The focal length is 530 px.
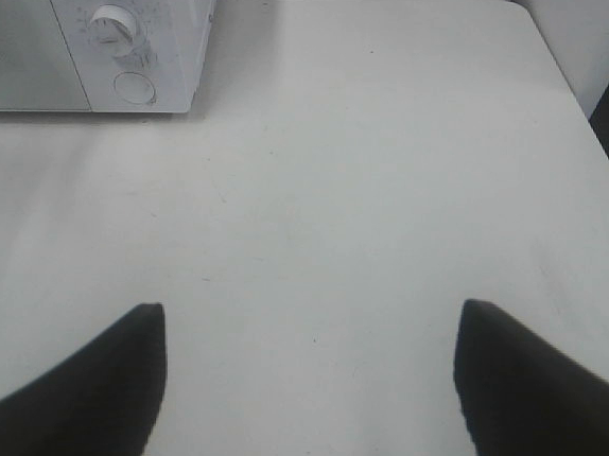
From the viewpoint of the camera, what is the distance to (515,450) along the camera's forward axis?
0.312 feet

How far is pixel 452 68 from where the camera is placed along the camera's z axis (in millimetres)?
589

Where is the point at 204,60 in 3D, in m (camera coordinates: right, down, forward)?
(-0.112, -0.187, 0.587)

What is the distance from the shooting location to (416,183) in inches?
18.87

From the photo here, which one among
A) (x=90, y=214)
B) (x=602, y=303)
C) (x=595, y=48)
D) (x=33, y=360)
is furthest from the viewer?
(x=595, y=48)

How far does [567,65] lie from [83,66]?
19.74 inches

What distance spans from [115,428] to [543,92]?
0.582 metres

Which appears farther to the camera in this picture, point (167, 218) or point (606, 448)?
point (167, 218)

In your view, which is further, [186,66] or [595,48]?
[595,48]

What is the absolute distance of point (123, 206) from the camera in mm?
458

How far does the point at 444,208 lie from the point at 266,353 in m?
0.200

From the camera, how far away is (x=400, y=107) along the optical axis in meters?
0.546

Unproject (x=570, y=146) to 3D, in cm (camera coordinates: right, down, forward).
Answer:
(25.9, -7.9, 51.4)

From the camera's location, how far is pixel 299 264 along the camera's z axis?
1.386 feet

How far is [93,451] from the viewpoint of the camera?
0.084 metres

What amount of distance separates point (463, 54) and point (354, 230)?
29.5 cm

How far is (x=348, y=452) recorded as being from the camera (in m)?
0.339

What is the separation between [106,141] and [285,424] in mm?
316

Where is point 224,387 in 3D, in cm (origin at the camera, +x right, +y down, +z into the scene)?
(-5.4, 10.7, 36.3)

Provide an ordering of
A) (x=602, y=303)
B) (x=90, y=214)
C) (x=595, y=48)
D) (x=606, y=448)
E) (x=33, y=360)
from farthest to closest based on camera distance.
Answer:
(x=595, y=48) > (x=90, y=214) > (x=602, y=303) > (x=33, y=360) > (x=606, y=448)

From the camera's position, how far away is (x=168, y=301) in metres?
0.402

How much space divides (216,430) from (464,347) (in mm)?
267

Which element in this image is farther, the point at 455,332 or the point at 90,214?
the point at 90,214
